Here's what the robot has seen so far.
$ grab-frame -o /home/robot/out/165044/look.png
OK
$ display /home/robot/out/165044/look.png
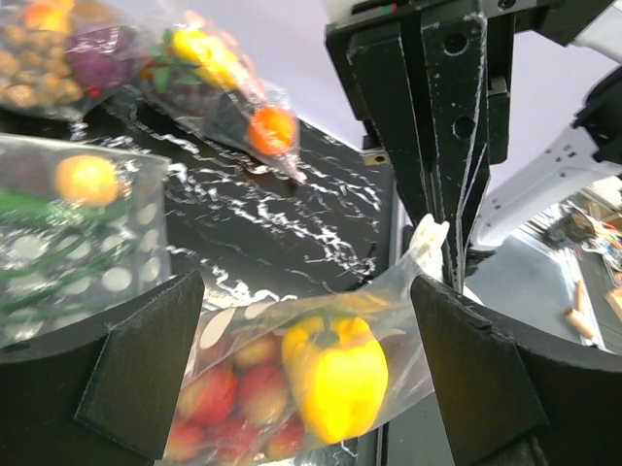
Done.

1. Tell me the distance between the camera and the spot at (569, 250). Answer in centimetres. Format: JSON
{"estimate_cm": 101.1}
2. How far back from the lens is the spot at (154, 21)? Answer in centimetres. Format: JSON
{"estimate_cm": 49.4}
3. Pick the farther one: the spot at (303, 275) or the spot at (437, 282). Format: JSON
{"estimate": "spot at (303, 275)"}
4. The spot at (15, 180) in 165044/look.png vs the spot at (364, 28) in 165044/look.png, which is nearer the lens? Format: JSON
{"estimate": "spot at (364, 28) in 165044/look.png"}
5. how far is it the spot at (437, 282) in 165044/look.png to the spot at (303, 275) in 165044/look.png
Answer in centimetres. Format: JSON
{"estimate_cm": 42.8}
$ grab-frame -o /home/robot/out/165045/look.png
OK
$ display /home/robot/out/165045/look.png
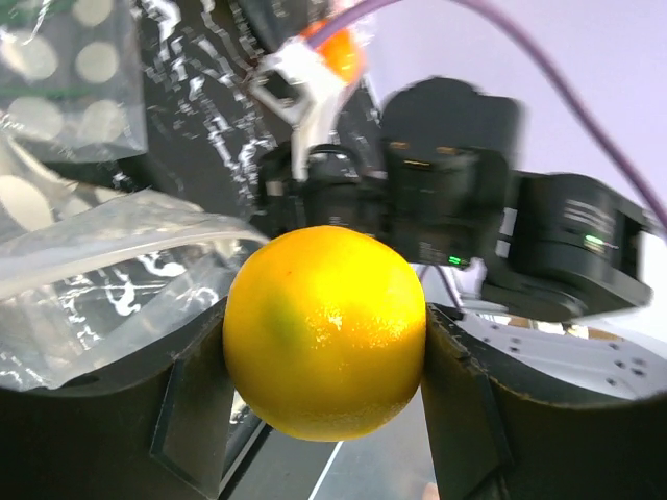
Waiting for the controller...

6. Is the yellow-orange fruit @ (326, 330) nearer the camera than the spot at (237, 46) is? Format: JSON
{"estimate": true}
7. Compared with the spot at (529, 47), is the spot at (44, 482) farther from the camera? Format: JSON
{"estimate": false}
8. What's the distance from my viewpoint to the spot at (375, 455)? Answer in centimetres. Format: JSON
{"estimate_cm": 62.0}
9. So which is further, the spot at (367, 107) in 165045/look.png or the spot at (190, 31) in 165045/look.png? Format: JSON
{"estimate": "spot at (367, 107) in 165045/look.png"}
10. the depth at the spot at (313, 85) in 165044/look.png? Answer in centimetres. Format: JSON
{"estimate_cm": 75.7}
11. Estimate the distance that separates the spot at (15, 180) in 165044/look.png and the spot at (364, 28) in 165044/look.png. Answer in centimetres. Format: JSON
{"estimate_cm": 42.1}
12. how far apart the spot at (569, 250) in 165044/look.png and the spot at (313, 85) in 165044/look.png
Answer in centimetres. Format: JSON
{"estimate_cm": 81.0}
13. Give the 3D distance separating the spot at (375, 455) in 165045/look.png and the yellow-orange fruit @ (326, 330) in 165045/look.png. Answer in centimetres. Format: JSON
{"estimate_cm": 59.6}
